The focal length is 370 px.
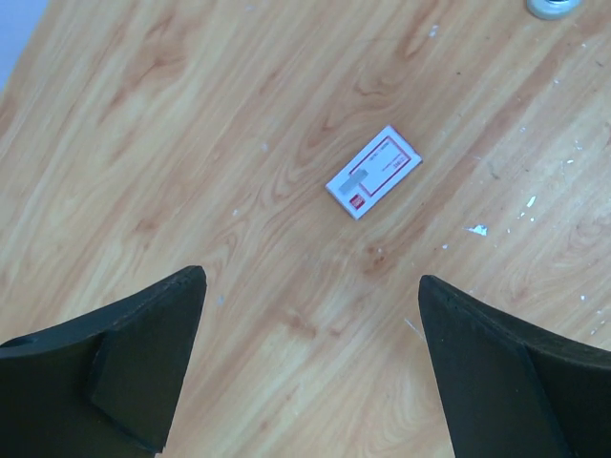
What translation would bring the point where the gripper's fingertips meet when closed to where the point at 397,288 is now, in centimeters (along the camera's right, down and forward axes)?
(7.1, 2.8, 15.7)

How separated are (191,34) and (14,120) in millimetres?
232

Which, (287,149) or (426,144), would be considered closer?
(426,144)

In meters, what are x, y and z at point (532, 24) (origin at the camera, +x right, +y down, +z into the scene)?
(0.165, -0.155, 0.274)

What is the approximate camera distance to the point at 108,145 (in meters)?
0.377

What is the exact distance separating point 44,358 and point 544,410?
88mm

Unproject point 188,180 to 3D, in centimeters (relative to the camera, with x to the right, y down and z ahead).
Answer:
(-11.7, -4.9, 35.4)

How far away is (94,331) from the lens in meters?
0.081

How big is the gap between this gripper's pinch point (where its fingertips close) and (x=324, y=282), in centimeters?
17.5

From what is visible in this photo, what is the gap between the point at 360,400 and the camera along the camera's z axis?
317 mm

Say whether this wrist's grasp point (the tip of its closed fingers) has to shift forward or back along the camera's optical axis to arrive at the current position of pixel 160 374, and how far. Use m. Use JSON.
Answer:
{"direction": "back", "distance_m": 0.040}

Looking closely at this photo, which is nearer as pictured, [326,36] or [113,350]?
[113,350]

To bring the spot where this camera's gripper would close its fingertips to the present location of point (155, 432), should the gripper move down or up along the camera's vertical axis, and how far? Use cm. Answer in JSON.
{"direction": "down", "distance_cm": 3.9}

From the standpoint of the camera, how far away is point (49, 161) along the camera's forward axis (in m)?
0.397

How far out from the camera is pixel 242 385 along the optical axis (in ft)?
1.135

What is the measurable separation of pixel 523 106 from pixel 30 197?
49.1cm

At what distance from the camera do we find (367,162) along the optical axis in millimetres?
298

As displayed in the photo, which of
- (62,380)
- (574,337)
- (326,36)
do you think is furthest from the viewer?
(326,36)

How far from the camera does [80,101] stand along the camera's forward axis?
384 millimetres

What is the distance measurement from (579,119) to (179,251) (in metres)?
0.350

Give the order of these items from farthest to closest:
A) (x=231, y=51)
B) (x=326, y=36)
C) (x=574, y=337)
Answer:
(x=231, y=51) > (x=326, y=36) > (x=574, y=337)

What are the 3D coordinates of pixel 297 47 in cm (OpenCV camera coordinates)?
(-1.2, -16.1, 32.2)

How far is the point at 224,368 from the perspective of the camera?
35.0 cm

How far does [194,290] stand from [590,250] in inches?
11.00

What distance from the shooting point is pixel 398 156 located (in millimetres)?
290

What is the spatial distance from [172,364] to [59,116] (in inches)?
15.37

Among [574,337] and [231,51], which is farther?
[231,51]
